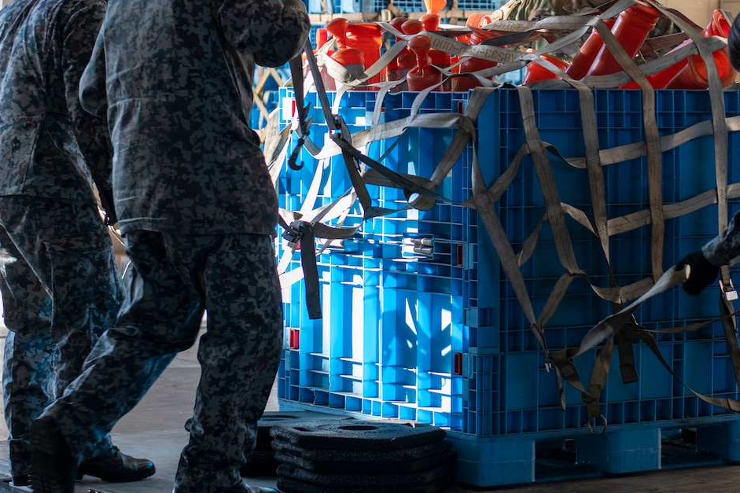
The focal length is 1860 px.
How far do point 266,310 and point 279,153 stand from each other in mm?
1306

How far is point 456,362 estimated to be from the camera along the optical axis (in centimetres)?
565

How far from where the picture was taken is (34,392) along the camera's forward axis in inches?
251

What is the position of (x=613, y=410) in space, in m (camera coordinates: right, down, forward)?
(0.77, 0.52, 5.88)

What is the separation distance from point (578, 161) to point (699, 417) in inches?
39.6

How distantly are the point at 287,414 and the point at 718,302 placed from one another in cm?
147

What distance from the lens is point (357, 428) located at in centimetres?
575

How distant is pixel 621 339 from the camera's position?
18.2ft

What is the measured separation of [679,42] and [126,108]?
1866mm

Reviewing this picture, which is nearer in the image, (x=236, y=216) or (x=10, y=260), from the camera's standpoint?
(x=236, y=216)

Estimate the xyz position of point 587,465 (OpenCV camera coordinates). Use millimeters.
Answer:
(703, 709, 5995)

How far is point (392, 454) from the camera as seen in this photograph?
5.45 meters

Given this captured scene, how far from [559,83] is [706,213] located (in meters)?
0.70

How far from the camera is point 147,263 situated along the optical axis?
5458mm

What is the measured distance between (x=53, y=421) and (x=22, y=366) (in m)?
0.99

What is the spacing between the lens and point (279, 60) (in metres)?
5.31

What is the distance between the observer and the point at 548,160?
5612 mm

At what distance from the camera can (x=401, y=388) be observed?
592 cm

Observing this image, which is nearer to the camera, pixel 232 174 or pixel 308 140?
pixel 232 174

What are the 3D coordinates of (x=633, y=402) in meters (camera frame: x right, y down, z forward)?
(0.84, 0.50, 5.90)
